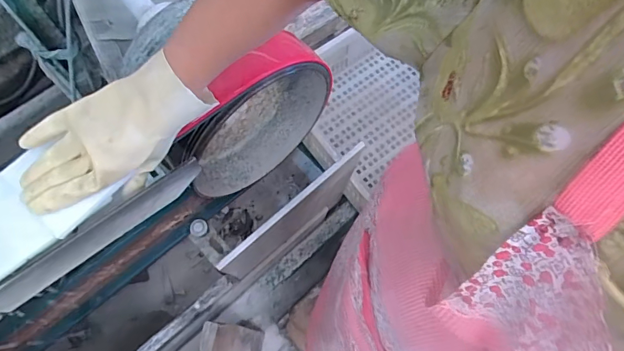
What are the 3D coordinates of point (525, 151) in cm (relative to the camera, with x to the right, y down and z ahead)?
(8.5, -1.0, 16.6)

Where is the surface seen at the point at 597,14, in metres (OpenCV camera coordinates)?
(0.102, -0.058, 0.149)

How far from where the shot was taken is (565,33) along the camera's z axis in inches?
6.18

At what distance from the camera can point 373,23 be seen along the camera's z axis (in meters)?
0.286

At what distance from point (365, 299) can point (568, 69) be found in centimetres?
32.3

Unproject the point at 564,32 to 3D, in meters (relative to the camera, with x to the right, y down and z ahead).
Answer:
(0.096, -0.054, 0.157)

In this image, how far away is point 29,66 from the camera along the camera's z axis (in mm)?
1284

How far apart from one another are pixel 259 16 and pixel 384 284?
257 mm

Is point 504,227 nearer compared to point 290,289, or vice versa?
point 504,227

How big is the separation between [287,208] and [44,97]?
0.894 m

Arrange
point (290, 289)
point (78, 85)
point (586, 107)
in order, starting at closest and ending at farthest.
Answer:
point (586, 107) < point (78, 85) < point (290, 289)

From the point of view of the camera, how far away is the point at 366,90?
0.618 m

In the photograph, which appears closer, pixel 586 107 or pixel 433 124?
pixel 586 107

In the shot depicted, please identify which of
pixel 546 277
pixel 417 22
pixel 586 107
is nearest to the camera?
pixel 586 107

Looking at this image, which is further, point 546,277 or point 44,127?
point 44,127

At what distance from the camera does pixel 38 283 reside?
17.61 inches

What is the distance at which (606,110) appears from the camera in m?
0.145

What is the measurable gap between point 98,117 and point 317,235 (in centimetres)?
68.6

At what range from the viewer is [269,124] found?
2.559 ft

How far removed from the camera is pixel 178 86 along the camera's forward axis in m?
0.379

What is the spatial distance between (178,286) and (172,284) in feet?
0.060

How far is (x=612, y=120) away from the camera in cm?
14.6

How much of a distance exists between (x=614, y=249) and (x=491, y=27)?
10.5 centimetres
